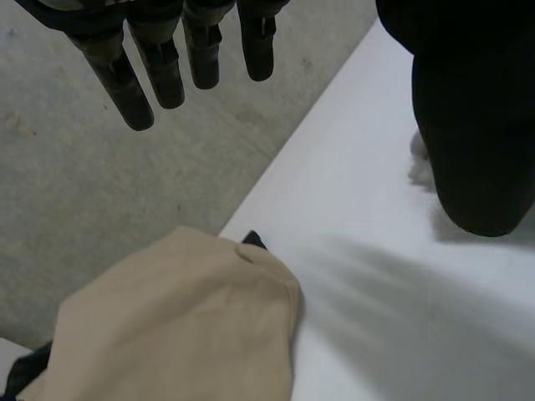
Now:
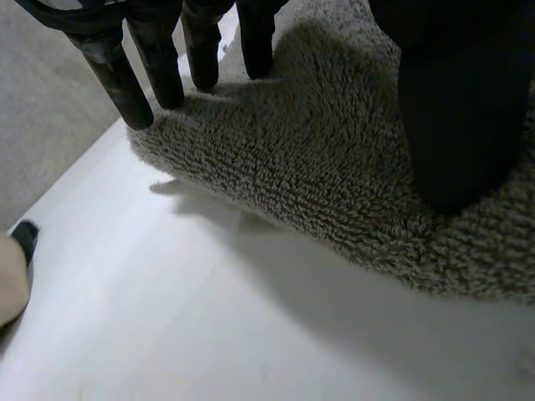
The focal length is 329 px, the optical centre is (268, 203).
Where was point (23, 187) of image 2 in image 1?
[217, 213]
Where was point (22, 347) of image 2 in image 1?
[324, 308]
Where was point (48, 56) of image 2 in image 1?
[232, 106]
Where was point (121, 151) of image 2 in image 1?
[316, 167]
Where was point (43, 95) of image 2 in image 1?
[228, 137]
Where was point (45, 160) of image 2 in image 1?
[231, 189]
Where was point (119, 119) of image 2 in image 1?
[283, 148]
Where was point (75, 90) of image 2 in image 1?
[250, 130]
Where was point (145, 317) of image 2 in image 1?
[469, 259]
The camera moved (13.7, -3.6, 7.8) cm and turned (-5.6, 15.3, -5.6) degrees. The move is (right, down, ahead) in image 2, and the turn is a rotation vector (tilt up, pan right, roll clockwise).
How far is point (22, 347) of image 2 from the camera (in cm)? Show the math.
Match in image 1: (324, 308)
Lens distortion: small
Without the rotation = (324, 308) rotated by (5.6, -15.3, 5.6) degrees = (227, 273)
Parallax in x = 227 − 22 = 205 px
Pixels from centre = 227 − 268 = -41 px
Depth = (focal length × move right − pixels from centre × move ahead) / parallax = (329 × 13.7 − (-41) × 7.8) / 205 = (4507.3 − (-319.8)) / 205 = 4827.1 / 205 = 23.5 cm
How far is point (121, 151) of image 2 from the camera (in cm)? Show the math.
Match in image 1: (316, 167)
Lens distortion: small
Without the rotation = (316, 167) rotated by (5.6, -15.3, 5.6) degrees = (233, 135)
Parallax in x = 233 − 121 = 112 px
Pixels from centre = 233 − 268 = -35 px
Depth = (focal length × move right − pixels from centre × move ahead) / parallax = (329 × 13.7 − (-35) × 7.8) / 112 = (4507.3 − (-273)) / 112 = 4780.3 / 112 = 42.7 cm
